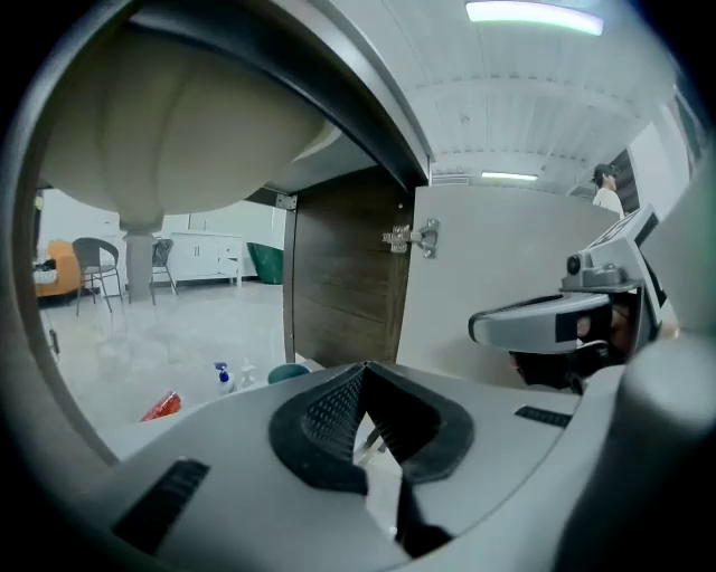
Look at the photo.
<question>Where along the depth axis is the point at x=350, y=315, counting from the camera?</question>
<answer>Roughly 388 mm.</answer>
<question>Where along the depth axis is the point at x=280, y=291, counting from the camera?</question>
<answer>Roughly 2290 mm.</answer>
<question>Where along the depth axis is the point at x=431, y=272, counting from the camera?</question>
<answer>Roughly 255 mm.</answer>
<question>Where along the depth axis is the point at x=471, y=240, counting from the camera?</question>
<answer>Roughly 218 mm.</answer>
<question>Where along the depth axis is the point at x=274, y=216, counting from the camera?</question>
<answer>Roughly 3092 mm.</answer>
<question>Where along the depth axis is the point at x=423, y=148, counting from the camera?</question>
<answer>Roughly 231 mm.</answer>
